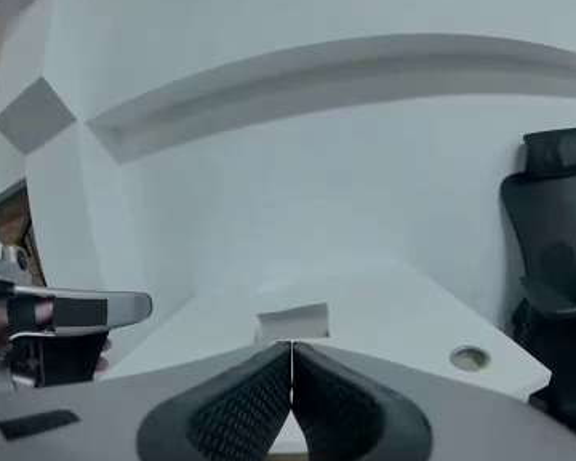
- Need the farther of the point at (220, 101) and the case at (292, 324) from the camera.
= point at (220, 101)
- What distance separates the case at (292, 324) from the point at (335, 61) (meters)? Number only.
= 0.62
- What's the camera depth reading for the point at (165, 111) (meters)? Number only.
= 0.61
- Which sits further from the lens, the point at (460, 263) or the point at (335, 61)?
= point at (460, 263)
- At what distance from the camera does the point at (178, 50) appear (meters)? Number only.
= 0.47
- From the camera, how far is the point at (500, 135) (meters)? Number only.
= 0.54
